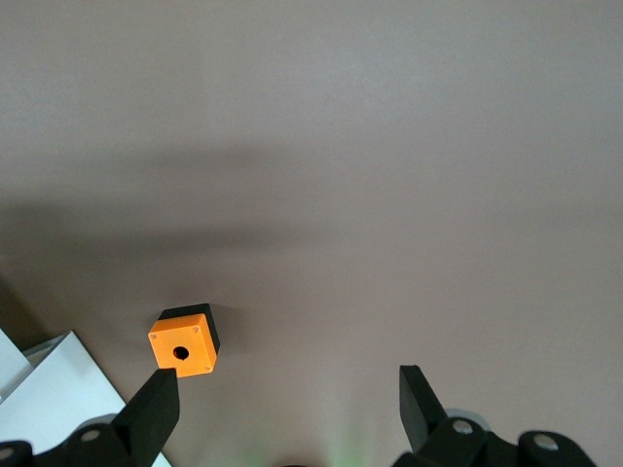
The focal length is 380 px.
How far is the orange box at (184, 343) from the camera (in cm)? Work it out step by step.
Real span ≈ 9.8 cm
Edge pixels: (179, 307), (189, 374)
Span in pixels = √((189 - 179)² + (374 - 307)²) = 68 px
Depth = focal length × real span / span in pixels = 380 × 9.8 / 68 = 54.8 cm
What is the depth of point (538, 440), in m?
0.096
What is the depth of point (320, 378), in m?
0.623
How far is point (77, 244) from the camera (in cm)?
52.8
